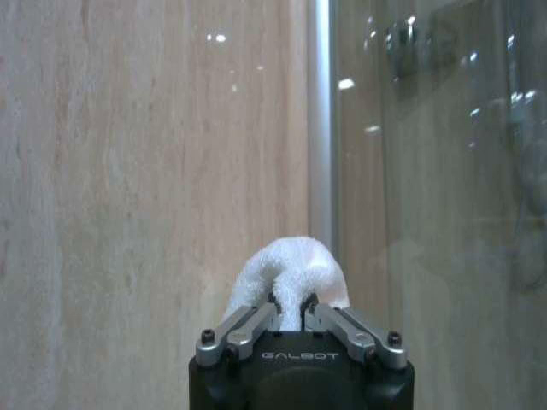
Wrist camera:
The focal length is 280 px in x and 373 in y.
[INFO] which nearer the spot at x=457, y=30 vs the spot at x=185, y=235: The spot at x=185, y=235.
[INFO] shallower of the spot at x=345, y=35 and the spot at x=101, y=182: The spot at x=101, y=182.
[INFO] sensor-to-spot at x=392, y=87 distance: 16.6 inches.
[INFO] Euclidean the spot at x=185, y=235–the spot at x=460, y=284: 13.3 inches.
